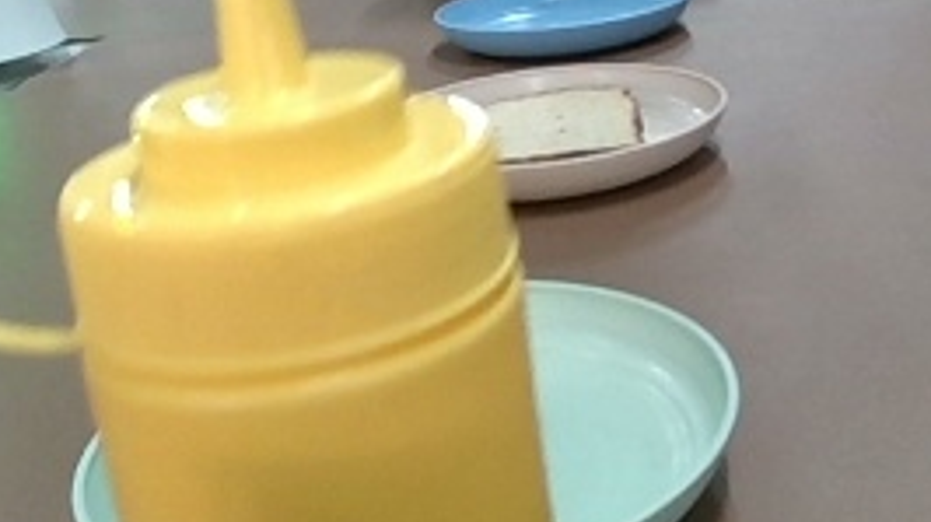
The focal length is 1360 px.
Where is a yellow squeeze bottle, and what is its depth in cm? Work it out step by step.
Position in the image: (295, 275)
Edge pixels: (113, 469), (530, 397)
Span in the image = √((530 - 113)² + (469 - 397)²) = 423 px
Real span ≈ 5.6 cm
Depth = focal length × real span / span in the image = 1360 × 5.6 / 423 = 18.0 cm
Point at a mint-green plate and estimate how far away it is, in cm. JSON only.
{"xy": [638, 390], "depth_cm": 44.2}
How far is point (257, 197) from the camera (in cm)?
16.8
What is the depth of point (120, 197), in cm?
17.7
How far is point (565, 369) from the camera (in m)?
0.466
